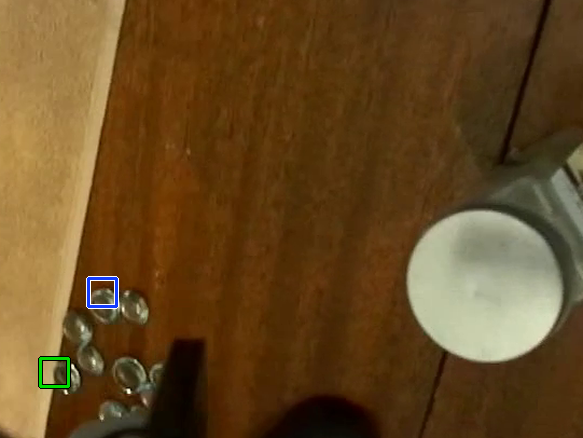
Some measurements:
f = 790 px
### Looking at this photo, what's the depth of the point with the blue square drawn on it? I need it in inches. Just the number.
16.7

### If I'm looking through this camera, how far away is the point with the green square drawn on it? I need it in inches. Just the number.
18.2

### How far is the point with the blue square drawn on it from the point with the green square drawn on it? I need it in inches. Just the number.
2.9

